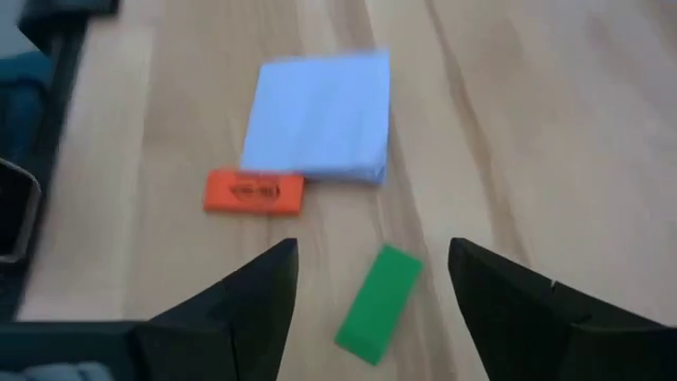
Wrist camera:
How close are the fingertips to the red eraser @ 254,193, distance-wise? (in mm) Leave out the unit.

81

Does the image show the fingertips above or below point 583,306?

above

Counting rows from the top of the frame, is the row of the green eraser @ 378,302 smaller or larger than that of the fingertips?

larger

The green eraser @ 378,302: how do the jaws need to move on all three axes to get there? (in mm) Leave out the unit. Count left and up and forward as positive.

(-6, -41, 26)

